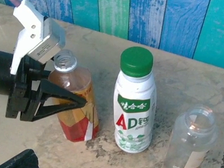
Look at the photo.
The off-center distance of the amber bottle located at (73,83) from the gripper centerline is 3.2 inches to the left.
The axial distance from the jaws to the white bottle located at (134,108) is 7.2 inches.
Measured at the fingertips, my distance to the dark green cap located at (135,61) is 7.1 inches.
